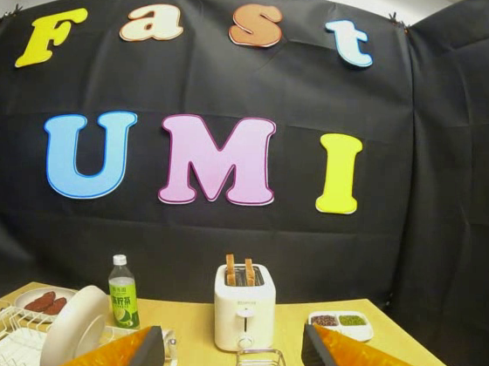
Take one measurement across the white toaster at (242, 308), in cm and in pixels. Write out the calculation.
Real size ≈ 11.6 cm
Edge pixels: (214, 308), (274, 308)
Size in the image = 274 - 214 = 60 px
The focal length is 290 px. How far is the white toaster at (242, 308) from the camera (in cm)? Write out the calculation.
Distance from the camera = focal length · real size / size in the image = 290 · 11.6 / 60 = 56.1 cm
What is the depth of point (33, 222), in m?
0.80
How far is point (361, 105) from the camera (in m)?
0.91
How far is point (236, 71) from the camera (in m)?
0.84
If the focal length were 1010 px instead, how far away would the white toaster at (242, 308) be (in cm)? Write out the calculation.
Distance from the camera = focal length · real size / size in the image = 1010 · 11.6 / 60 = 195.3 cm
